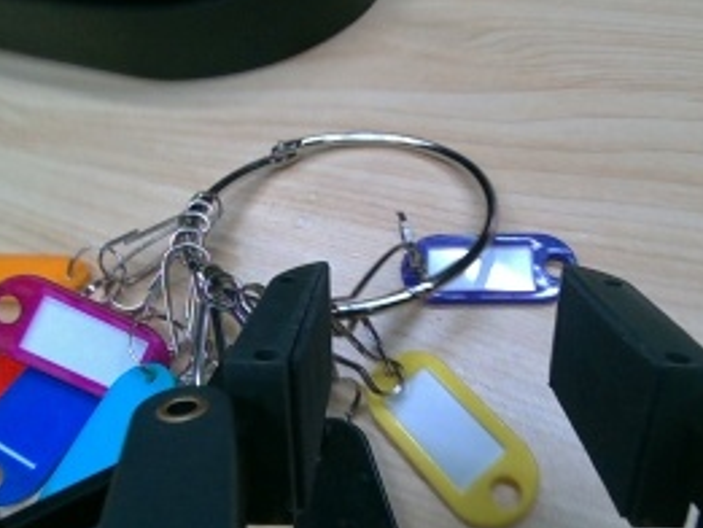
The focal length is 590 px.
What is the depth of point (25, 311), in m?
0.14
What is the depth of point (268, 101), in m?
0.21
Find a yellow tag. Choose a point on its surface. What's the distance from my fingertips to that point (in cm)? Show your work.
Where the fingertips would meet: at (440, 335), depth ≈ 11.2 cm
Yellow tag: at (451, 435), depth ≈ 13.5 cm
Forward = object depth − fingertip depth = 13.5 − 11.2 = 2.3 cm
Right of the fingertips ≈ 0.4 cm
Down from the fingertips ≈ 2.5 cm
Straight-line distance = √(forward² + right² + down²) = √(2.3² + 0.4² + 2.5²) = 3.4 cm
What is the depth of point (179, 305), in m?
0.17
